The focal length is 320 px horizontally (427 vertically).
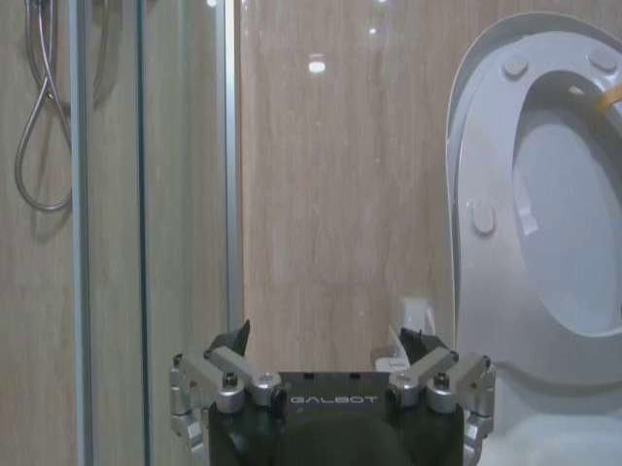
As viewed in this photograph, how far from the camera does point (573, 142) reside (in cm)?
49.5

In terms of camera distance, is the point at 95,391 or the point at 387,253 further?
the point at 387,253

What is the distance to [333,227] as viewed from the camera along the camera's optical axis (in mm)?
732

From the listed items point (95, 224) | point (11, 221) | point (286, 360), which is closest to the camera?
point (95, 224)

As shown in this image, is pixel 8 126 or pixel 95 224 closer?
pixel 95 224

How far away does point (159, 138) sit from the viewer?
1.733 ft

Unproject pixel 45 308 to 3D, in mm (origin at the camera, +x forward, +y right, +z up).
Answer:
(822, -721, -144)

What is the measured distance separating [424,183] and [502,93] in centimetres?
30.2

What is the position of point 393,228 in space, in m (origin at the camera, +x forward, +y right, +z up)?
(0.739, 0.179, 0.013)

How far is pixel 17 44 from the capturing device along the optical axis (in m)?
0.821

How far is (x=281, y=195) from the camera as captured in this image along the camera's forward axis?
735mm

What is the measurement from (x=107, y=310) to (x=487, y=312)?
46.7cm

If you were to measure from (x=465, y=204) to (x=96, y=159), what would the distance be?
17.33 inches

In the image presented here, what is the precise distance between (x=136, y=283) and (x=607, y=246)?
719mm

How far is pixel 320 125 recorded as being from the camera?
74.1cm

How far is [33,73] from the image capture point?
31.72 inches

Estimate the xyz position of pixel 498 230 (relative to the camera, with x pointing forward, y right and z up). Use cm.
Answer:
(38.1, 22.1, 0.5)

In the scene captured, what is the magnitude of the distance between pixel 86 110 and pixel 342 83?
539 millimetres

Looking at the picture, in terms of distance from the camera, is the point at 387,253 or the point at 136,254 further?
the point at 387,253

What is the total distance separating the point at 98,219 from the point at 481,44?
0.585m

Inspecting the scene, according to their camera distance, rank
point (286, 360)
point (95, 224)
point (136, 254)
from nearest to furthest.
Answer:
point (95, 224) → point (136, 254) → point (286, 360)

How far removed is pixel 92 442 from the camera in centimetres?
38.9

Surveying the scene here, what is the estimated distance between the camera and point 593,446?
1.483 feet
